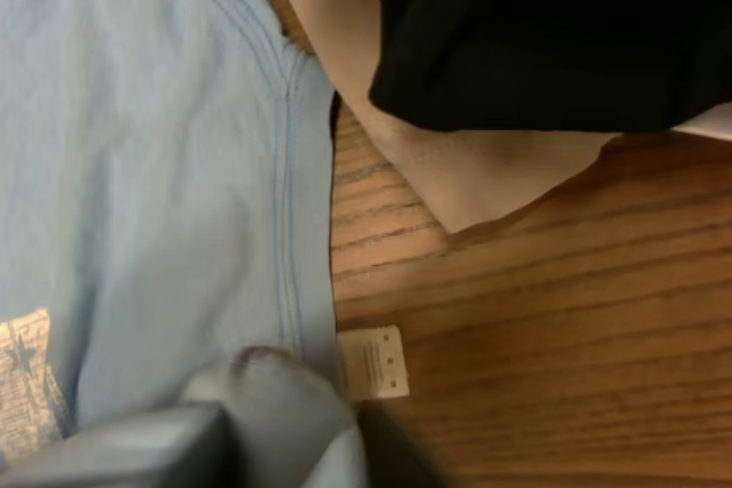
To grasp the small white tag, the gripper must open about 23 millimeters.
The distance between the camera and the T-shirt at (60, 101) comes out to 238 millimeters.
